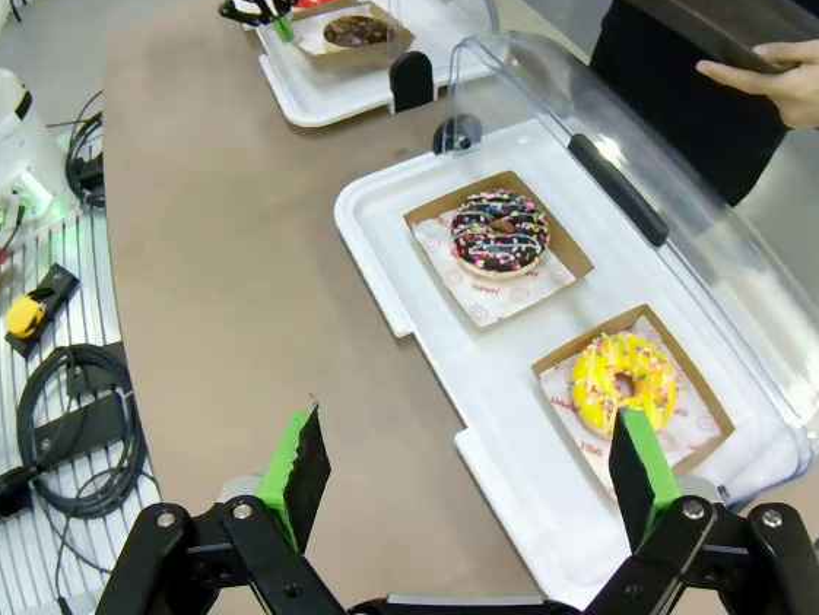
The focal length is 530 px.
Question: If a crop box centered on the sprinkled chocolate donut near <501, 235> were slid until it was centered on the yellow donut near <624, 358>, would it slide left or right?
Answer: Right

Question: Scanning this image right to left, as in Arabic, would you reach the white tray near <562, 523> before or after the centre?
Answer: Before

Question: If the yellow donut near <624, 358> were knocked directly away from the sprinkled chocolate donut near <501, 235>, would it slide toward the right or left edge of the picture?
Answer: Right

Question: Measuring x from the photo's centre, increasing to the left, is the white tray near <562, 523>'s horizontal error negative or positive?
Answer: Negative

